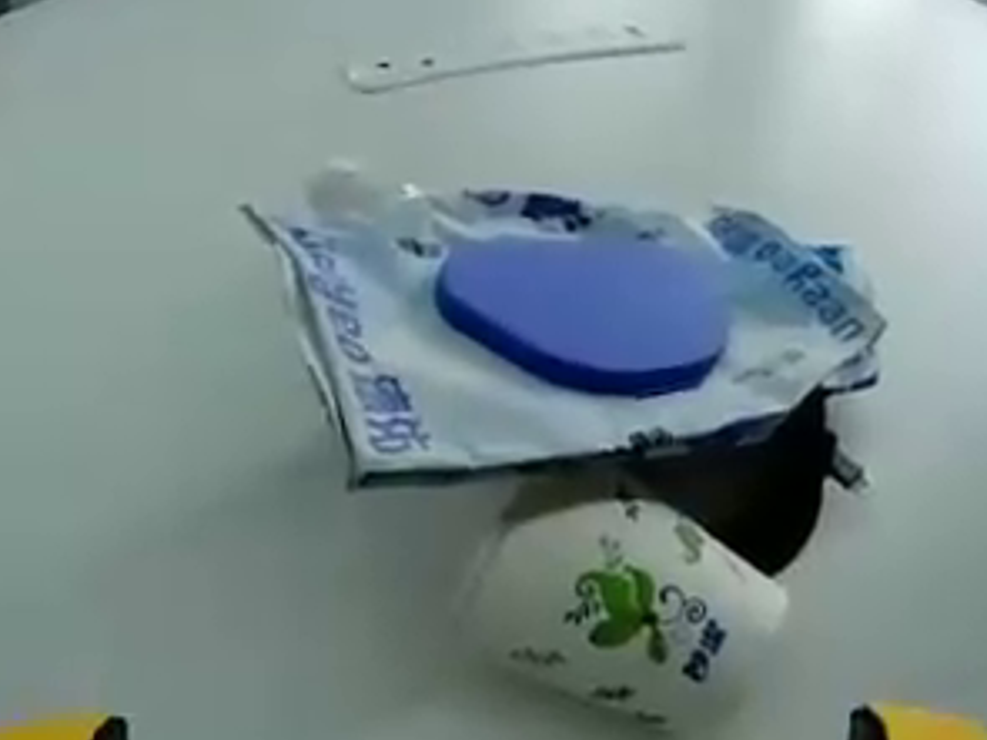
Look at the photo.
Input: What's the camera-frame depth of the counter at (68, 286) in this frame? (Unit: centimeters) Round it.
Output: 33 centimeters
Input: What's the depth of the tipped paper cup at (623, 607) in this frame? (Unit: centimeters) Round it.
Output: 18 centimeters
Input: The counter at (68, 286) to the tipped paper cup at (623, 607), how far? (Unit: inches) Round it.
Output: 13 inches
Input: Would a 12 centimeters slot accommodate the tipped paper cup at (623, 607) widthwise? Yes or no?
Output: yes
